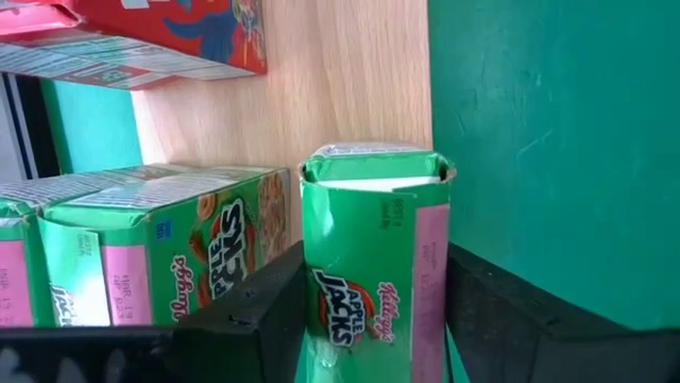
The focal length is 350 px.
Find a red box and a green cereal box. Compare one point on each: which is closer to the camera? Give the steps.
Red box: at (123, 44), depth ≈ 11.6 cm
Green cereal box: at (374, 186), depth ≈ 7.9 cm
Depths: 7.9 < 11.6
Closer to the camera: green cereal box
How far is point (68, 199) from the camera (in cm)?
12.0
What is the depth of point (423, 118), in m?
0.192
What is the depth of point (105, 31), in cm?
10.3
